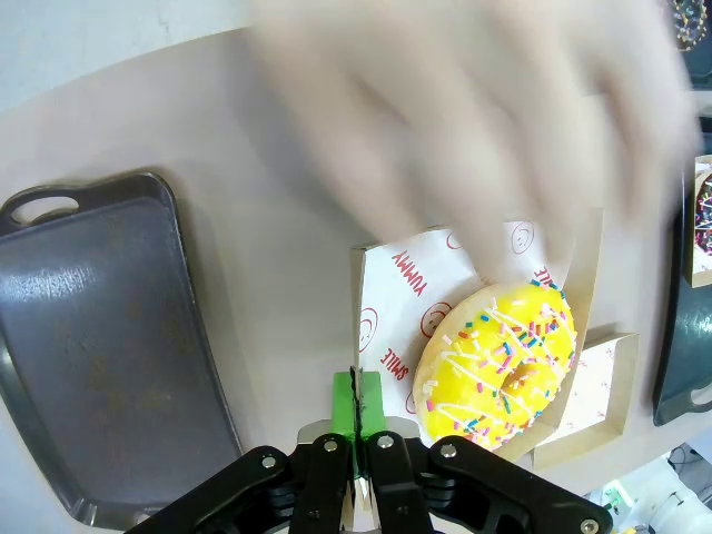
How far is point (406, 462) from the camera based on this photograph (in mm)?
91

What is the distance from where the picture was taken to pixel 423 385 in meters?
0.155

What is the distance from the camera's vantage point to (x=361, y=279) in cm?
13.6

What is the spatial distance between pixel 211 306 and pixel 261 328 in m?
0.047

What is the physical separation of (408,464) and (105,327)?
0.338 meters

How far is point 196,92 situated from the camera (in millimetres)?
286

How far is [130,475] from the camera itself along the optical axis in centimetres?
36.5

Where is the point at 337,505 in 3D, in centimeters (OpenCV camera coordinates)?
(-0.4, 5.1, 7.8)

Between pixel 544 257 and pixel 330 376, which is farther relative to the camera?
pixel 330 376

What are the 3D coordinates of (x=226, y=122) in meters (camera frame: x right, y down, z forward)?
(-0.102, -0.119, 0.295)

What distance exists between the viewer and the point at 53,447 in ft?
1.158

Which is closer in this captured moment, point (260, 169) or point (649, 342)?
point (260, 169)

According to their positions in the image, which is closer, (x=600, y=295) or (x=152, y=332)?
(x=152, y=332)

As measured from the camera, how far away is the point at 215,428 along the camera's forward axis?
0.357 m

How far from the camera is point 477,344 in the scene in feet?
0.508

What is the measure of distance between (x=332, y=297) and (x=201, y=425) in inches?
7.21

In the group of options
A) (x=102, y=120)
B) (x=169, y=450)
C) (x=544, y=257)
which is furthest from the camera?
(x=169, y=450)

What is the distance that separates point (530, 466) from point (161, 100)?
1.752ft

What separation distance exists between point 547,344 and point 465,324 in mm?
48

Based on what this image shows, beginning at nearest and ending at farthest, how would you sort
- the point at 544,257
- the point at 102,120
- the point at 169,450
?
the point at 544,257, the point at 102,120, the point at 169,450

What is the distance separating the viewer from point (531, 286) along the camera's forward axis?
0.547ft

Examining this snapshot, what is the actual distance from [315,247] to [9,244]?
31.5 cm

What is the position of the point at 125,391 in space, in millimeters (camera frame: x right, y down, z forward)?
(-225, 116, 339)
